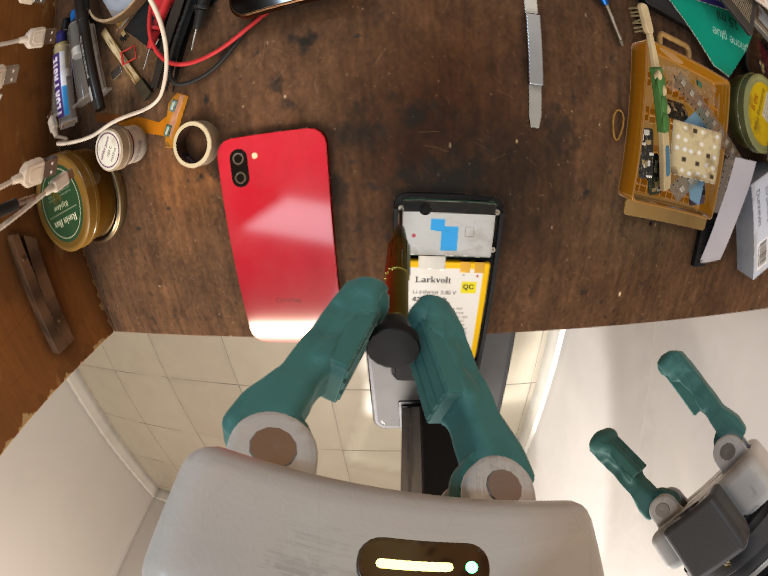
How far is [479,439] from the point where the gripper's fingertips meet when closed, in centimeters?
5.7

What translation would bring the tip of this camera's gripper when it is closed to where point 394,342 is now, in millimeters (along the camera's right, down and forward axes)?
(-1, 8, -19)

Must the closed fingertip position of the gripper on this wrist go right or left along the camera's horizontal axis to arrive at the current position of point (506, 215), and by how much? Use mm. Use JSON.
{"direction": "right", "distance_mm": 78}

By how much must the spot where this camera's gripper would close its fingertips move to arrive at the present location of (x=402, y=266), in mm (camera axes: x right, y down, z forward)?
(4, -17, 18)

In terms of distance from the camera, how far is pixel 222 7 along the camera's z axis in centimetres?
15.9

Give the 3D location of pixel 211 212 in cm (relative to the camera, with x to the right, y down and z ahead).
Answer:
(-12.6, -5.5, 22.6)

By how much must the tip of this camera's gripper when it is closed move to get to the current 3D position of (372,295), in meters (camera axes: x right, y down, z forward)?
(-0.008, -0.006, -0.017)

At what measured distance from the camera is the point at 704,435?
1.222 feet

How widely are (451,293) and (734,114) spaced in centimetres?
29.1

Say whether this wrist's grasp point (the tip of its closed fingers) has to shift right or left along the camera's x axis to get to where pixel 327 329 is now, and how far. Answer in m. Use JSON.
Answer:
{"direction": "left", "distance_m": 0.020}

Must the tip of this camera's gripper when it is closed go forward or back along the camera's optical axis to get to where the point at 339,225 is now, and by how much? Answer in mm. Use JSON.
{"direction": "forward", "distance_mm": 105}

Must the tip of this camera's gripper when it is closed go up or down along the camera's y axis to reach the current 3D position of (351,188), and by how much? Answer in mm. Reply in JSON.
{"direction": "up", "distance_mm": 72}

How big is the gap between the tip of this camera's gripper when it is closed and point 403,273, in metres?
0.020

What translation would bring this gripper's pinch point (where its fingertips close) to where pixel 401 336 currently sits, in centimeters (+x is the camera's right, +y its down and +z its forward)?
(0.1, 0.6, -2.0)

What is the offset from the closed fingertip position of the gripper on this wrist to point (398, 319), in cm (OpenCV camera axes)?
(0.1, 0.2, -1.4)

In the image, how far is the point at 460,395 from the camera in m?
0.088

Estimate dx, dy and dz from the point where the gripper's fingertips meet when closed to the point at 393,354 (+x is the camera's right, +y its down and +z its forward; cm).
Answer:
(-0.1, 1.2, -1.6)

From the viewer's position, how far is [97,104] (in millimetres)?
168

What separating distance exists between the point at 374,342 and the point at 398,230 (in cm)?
8.4
